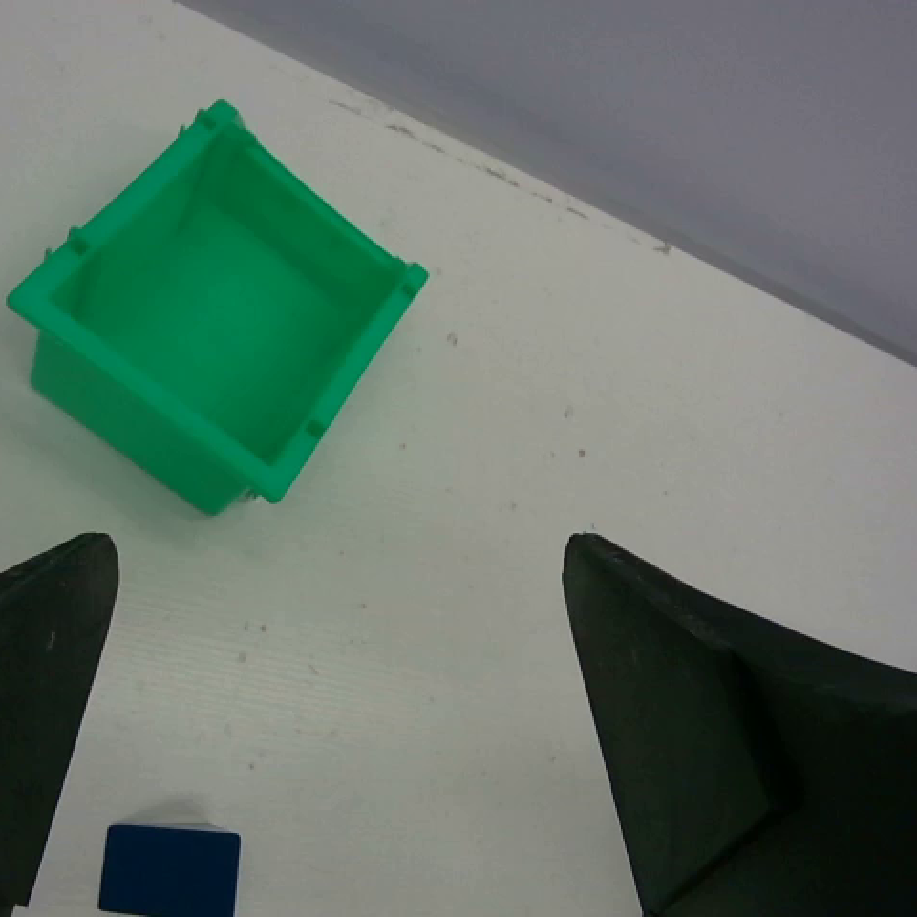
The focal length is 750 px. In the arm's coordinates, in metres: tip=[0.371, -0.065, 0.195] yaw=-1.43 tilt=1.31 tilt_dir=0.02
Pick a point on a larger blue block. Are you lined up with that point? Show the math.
Larger blue block: at (159, 870)
Where the gripper would land if lowered vertically: (147, 708)
Gap right in the image ≈ 0.009 m
Gap up in the image ≈ -0.059 m
Image right, in the arm's axes = (cos(yaw), sin(yaw)) = (cos(-1.43), sin(-1.43)) = (0.140, -0.990)
Image up, in the arm's axes = (-sin(yaw), cos(yaw)) = (0.990, 0.140)
Move = gap right · image right + gap up · image up = 0.009 · (0.140, -0.990) + (-0.059) · (0.990, 0.140) = (-0.057, -0.017) m
Goal = tip + move = (0.371, -0.065) + (-0.057, -0.017) = (0.314, -0.082) m
Length of the move = √((-0.057)² + (-0.017)²) = 0.059 m
Lined up (within 0.02 m)? 0.059 ≥ 0.02, so no
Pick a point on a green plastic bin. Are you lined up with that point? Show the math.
Green plastic bin: at (214, 314)
Where the gripper would land if lowered vertically: (147, 708)
Gap right in the image ≈ 0.006 m
Gap up in the image ≈ 0.195 m
Image right, in the arm's axes = (cos(yaw), sin(yaw)) = (cos(-1.43), sin(-1.43)) = (0.140, -0.990)
Image up, in the arm's axes = (-sin(yaw), cos(yaw)) = (0.990, 0.140)
Move = gap right · image right + gap up · image up = 0.006 · (0.140, -0.990) + 0.195 · (0.990, 0.140) = (0.194, 0.021) m
Goal = tip + move = (0.371, -0.065) + (0.194, 0.021) = (0.565, -0.044) m
Length of the move = √(0.194² + 0.021²) = 0.195 m
Lined up (within 0.02 m)? 0.195 ≥ 0.02, so no
